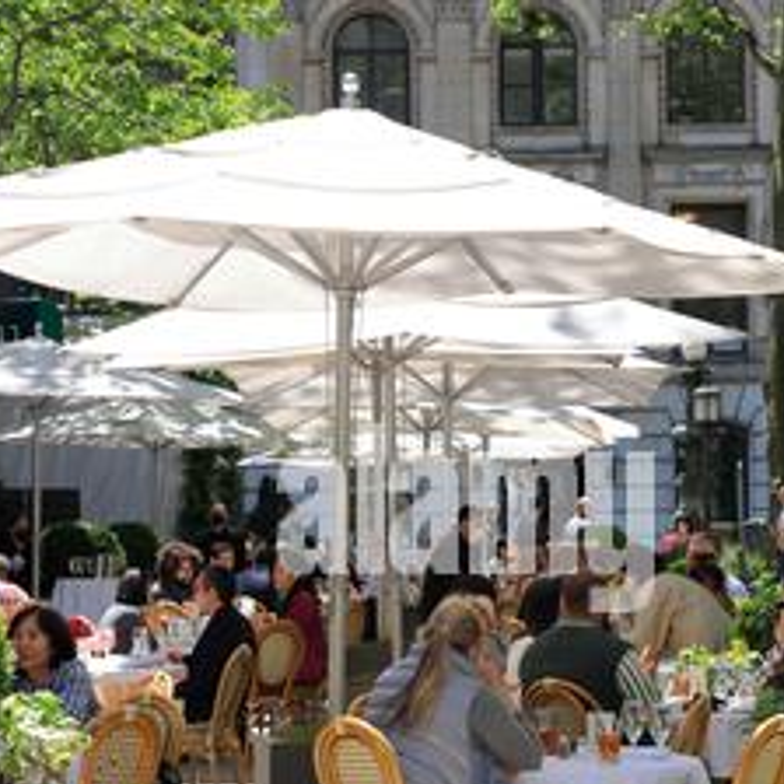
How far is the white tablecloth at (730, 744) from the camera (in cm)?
1353.1
